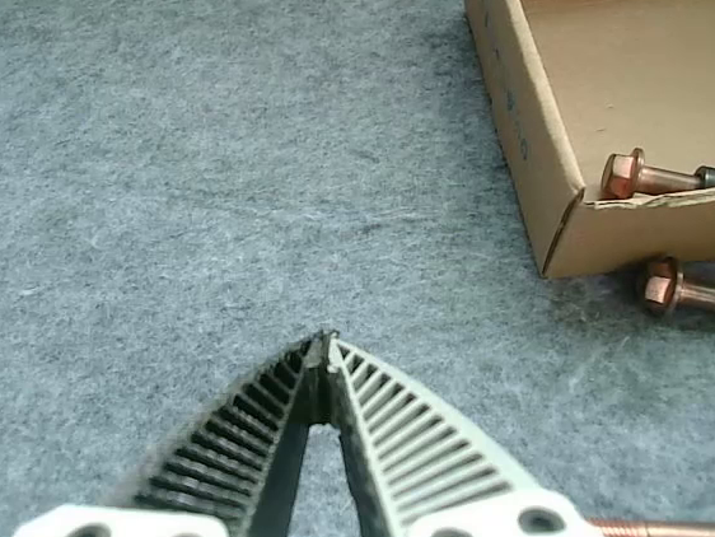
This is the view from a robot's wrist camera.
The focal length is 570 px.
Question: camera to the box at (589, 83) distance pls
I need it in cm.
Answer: The depth is 24.2 centimetres.

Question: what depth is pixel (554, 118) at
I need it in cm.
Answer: Around 17.0 centimetres.

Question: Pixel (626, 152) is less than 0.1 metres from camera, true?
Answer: No.

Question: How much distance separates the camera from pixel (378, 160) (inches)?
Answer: About 9.3 inches from the camera.

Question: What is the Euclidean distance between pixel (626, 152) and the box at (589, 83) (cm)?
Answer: The distance is about 3.9 centimetres.

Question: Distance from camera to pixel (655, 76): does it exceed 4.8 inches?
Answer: Yes.

